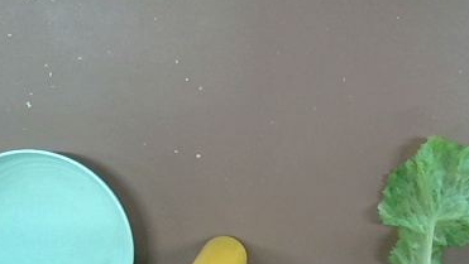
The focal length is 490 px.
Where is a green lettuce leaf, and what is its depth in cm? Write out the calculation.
Location: (445, 197)
Edges: (387, 180), (465, 243)
Apparent size = √((465 − 387)² + (243 − 180)²) = 100 px
Actual size ≈ 10.0 cm
Depth = focal length × actual size ÷ apparent size = 490 × 10.0 ÷ 100 = 49.0 cm
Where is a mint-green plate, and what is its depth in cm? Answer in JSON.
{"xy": [36, 239], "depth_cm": 50.2}
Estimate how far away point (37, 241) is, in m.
0.502
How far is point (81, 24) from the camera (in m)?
0.480
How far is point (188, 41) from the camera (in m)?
0.479
